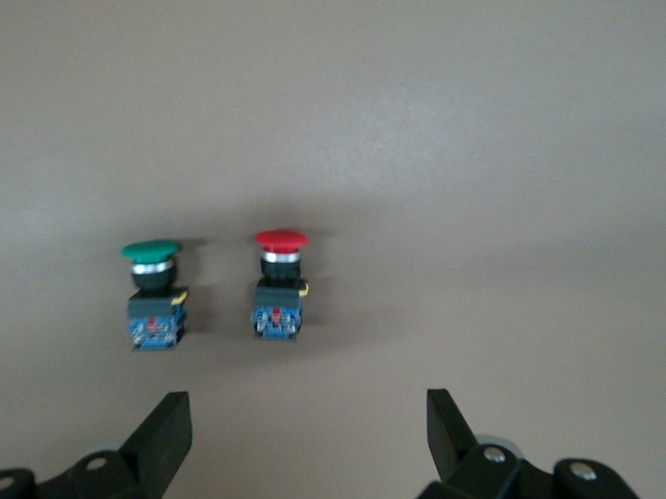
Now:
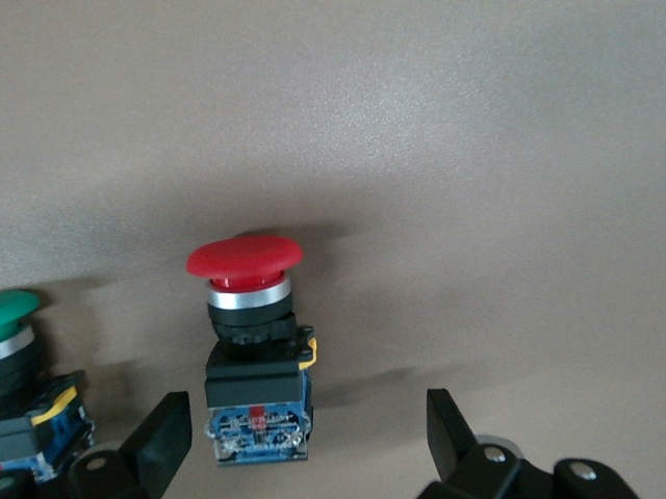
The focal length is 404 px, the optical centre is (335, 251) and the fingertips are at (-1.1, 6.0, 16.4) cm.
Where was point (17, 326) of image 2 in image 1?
[167, 258]
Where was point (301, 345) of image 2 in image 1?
[300, 285]
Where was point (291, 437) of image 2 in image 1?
[290, 327]
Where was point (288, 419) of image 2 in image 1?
[290, 317]
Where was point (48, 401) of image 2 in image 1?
[176, 295]
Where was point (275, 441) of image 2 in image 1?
[282, 328]
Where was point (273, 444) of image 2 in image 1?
[281, 330]
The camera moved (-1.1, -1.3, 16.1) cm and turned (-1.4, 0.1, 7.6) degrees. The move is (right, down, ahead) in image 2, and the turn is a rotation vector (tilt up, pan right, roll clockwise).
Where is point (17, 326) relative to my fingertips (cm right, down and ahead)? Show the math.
In image 1: (167, 258)
Lens distortion: small
Corrected for the turn = (167, 258) rotated by (1.4, -0.1, -7.6) degrees = (168, 270)
Shift in x = 168 - 17 = 151 px
Pixels from centre = 168 - 335 = -167 px
Depth = (focal length * move right - pixels from centre * move ahead) / shift = (404 * (-1.1) - (-167) * 16.1) / 151 = (-444.4 - (-2688.7)) / 151 = 2244.3 / 151 = 14.9 cm
Right of the camera: about -11.9 cm
Down from the camera: about 2.8 cm
Offset = (right, down, depth) - fingertips = (-11.9, 2.8, 14.9) - (-1.1, 6.0, 16.4) = (-10.8, -3.2, -1.5) cm
Between the fingers? no
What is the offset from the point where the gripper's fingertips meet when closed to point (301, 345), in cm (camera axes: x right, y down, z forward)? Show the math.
In image 1: (300, 285)
Lens distortion: small
Corrected for the turn = (300, 285) rotated by (1.4, -0.1, -7.6) degrees = (304, 279)
Shift in y = 279 - 345 = -66 px
Pixels from centre = 279 - 251 = 28 px
Depth = (focal length * move down - pixels from centre * move ahead) / shift = (404 * (-1.3) - 28 * 16.1) / (-66) = (-525.2 - 450.8) / (-66) = -976 / (-66) = 14.8 cm
Right of the camera = (x - centre x) * depth / focal length = (301 - 335) * 14.8 / 404 = -1.2 cm
Down from the camera = (y - centre y) * depth / focal length = (345 - 251) * 14.8 / 404 = 3.4 cm
Offset = (right, down, depth) - fingertips = (-1.2, 3.4, 14.8) - (-1.1, 6.0, 16.4) = (-0.1, -2.6, -1.6) cm
Between the fingers? no
